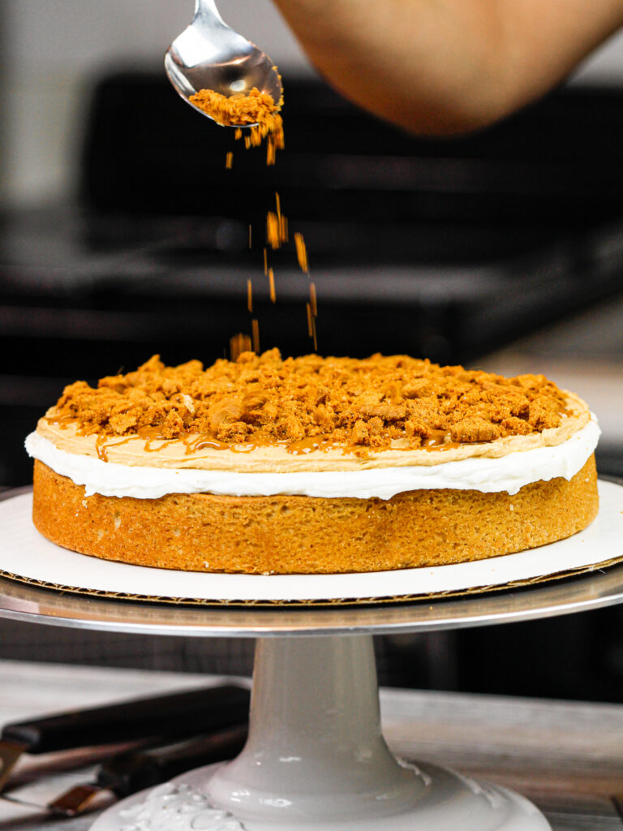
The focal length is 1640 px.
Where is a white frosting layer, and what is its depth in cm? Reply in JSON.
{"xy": [324, 481], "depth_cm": 57.2}
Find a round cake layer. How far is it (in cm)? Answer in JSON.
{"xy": [311, 526], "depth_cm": 57.6}
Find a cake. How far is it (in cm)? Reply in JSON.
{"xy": [312, 466], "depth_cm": 57.5}
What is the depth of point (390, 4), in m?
0.672
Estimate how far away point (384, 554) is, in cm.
57.9
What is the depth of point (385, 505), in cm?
57.9
